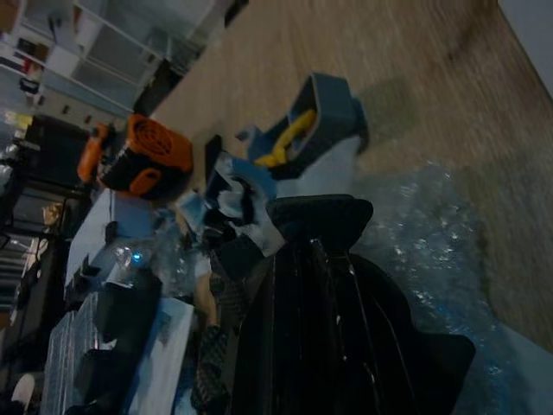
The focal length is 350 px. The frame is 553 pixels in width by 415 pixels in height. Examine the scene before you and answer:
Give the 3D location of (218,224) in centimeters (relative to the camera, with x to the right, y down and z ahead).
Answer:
(-4.4, 1.3, 25.4)

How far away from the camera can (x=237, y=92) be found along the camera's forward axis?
39.5 cm

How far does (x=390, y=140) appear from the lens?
21.7 centimetres

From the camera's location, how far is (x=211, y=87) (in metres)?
0.454

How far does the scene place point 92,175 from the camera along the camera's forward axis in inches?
19.25

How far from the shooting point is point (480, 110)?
0.180 metres

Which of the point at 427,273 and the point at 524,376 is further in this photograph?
the point at 427,273

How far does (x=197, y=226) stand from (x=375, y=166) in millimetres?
137

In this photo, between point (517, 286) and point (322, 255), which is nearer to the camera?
point (322, 255)

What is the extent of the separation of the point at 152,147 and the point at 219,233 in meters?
0.208

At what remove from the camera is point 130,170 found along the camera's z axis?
413 mm

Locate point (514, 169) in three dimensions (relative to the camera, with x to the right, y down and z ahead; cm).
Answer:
(10.9, -1.7, 16.2)

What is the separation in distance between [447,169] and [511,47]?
0.226ft

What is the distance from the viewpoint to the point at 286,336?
0.069m

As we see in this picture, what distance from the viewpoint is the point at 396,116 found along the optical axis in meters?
0.219

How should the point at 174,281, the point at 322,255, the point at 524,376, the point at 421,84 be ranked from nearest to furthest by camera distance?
1. the point at 322,255
2. the point at 524,376
3. the point at 421,84
4. the point at 174,281

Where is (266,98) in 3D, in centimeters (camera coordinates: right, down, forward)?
(-1.2, -10.4, 34.1)

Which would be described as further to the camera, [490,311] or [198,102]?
[198,102]

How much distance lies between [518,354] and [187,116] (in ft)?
1.487

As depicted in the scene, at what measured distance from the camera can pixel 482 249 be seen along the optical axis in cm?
16.2

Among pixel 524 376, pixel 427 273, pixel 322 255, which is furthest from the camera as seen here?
pixel 427 273

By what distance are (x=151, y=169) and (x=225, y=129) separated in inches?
4.00

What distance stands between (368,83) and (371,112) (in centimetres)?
2.4
